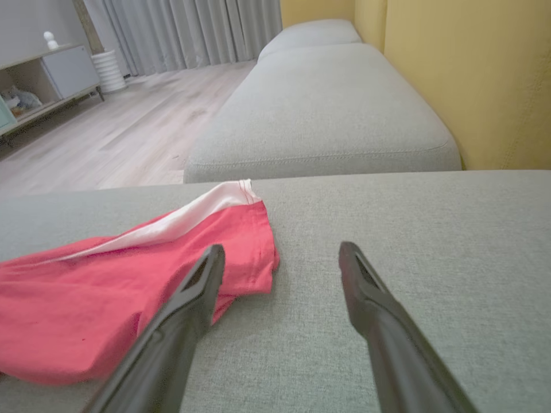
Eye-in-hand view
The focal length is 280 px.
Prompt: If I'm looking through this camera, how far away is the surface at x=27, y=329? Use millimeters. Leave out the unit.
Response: 202

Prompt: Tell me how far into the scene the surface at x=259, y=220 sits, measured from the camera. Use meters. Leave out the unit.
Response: 0.284

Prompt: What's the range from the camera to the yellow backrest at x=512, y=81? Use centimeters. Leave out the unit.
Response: 42.8

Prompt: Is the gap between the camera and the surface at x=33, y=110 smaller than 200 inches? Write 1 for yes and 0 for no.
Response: 1

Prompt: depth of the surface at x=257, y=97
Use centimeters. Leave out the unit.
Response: 78.9

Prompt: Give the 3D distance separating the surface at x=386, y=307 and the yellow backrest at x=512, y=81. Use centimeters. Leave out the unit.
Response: 52.7

